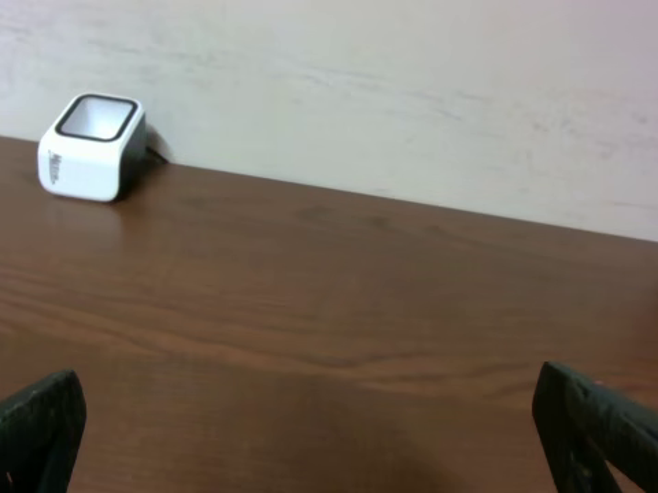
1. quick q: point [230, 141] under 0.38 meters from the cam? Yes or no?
no
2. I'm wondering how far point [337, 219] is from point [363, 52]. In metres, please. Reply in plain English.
The distance is about 0.203 meters.
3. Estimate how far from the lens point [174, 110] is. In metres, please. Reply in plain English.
Roughly 0.565 meters from the viewpoint.
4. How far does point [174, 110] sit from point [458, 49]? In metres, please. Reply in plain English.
That's roughly 0.360 meters.
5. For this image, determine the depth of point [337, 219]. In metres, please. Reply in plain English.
Somewhere near 0.542 meters.
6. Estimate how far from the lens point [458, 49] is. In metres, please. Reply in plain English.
Its depth is about 0.535 meters.
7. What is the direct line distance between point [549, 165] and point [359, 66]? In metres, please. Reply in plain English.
I'd say 0.285 meters.
